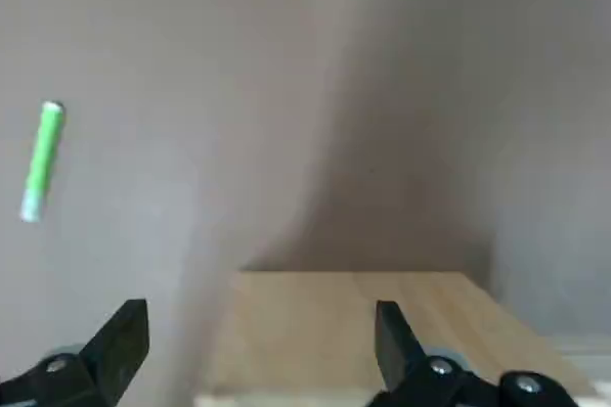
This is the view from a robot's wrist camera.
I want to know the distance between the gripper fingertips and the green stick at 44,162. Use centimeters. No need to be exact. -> 36 cm.
